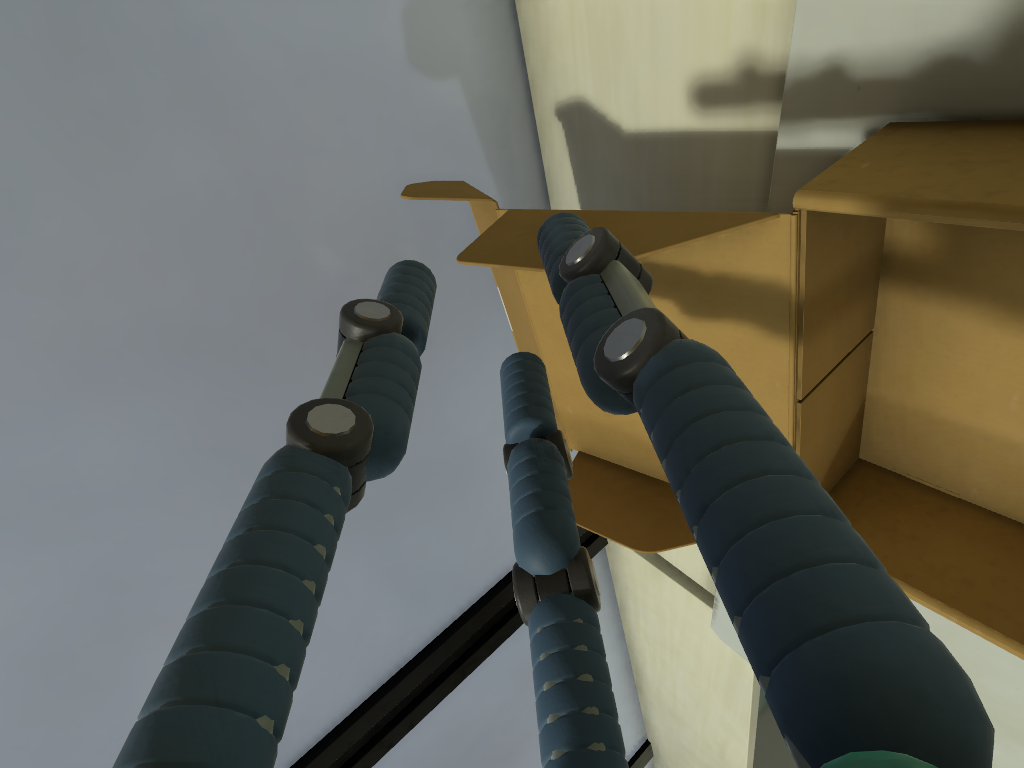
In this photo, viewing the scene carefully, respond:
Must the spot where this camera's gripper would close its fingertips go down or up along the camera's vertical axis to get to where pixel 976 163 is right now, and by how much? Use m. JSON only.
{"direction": "up", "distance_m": 0.042}

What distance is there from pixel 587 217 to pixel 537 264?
0.125 feet

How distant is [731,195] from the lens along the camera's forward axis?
29.1cm

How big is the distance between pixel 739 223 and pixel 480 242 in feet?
0.333

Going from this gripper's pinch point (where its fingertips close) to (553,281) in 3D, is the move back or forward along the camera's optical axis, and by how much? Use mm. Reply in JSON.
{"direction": "back", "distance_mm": 30}

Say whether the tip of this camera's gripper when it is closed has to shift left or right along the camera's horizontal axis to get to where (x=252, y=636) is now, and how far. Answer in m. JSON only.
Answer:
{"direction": "left", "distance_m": 0.028}

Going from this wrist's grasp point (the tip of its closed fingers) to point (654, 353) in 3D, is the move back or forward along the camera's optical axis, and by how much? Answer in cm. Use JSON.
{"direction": "back", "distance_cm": 7.9}

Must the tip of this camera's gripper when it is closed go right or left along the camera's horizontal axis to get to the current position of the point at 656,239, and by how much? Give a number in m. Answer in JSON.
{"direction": "right", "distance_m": 0.052}

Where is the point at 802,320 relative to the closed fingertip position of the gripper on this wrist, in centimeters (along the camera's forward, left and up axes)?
(3.1, -10.7, 0.3)

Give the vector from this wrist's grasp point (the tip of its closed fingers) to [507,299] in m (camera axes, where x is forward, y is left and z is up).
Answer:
(0.160, -0.001, 0.030)

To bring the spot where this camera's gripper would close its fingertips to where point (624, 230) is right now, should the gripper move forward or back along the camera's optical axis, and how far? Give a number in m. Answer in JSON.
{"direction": "forward", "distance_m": 0.035}

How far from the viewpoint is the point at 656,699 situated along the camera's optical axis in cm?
92.2

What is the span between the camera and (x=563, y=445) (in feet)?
0.515

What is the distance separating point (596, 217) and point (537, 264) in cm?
3.8

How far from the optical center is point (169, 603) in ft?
1.158

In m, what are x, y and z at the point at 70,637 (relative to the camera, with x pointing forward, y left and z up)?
(0.322, 0.256, -0.147)

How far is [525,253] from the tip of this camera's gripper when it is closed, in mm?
54

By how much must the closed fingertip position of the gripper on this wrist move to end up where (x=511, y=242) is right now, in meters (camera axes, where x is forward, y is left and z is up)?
(0.056, -0.003, 0.037)

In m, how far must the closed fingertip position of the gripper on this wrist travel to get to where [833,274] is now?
0.125

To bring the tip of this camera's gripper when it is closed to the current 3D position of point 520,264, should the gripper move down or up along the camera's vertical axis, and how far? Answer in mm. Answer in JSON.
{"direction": "up", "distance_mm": 24}
